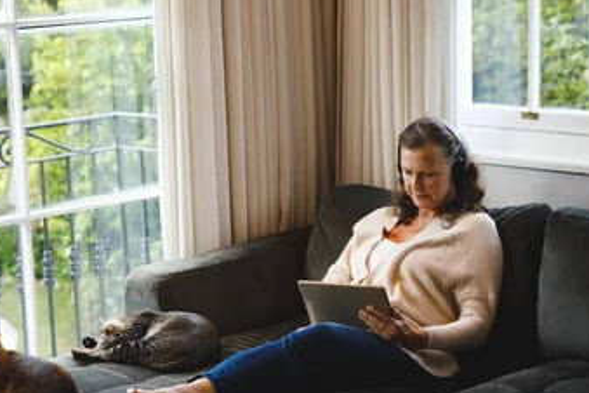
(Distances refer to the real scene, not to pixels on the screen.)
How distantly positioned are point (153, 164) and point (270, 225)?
45 cm

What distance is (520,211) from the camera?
402cm

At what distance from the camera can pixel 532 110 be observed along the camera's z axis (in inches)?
177

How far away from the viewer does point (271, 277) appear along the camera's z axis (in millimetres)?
4415

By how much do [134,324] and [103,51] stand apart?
0.98 m

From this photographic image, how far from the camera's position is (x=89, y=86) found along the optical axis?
14.5 feet

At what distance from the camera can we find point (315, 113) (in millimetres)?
4899

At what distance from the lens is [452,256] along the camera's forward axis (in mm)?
3851

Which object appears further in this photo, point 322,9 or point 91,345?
point 322,9

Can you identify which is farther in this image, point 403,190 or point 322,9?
point 322,9

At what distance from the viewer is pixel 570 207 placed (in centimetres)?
401

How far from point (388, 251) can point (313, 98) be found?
3.36 feet

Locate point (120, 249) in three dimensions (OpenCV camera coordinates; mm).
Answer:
(-571, 174, 4586)

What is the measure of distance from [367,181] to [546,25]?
2.74 feet

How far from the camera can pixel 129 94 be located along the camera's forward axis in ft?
14.9

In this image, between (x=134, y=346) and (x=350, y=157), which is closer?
(x=134, y=346)

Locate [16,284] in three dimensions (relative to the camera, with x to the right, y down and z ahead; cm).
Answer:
(-86, 27, 432)

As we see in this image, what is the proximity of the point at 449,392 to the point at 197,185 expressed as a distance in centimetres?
125

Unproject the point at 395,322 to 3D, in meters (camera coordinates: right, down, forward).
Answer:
(0.26, 0.32, 3.58)

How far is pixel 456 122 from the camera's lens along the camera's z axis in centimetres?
462

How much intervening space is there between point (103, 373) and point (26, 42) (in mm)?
1092
